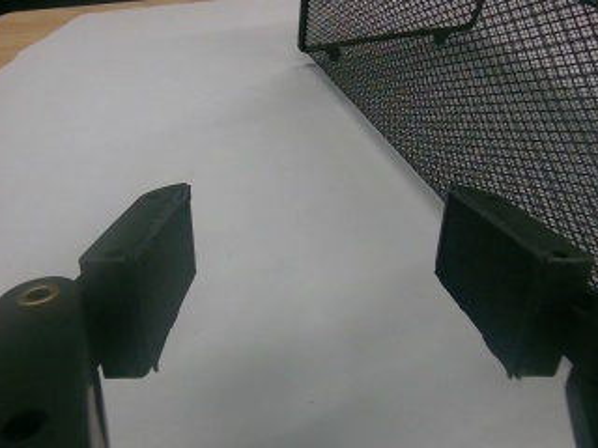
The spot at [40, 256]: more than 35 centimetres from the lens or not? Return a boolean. False
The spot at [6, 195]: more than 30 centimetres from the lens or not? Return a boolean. False
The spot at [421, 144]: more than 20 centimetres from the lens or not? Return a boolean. True
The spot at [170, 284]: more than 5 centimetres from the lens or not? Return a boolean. True
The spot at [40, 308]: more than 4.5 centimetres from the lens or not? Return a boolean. True
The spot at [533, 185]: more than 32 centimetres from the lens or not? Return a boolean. False
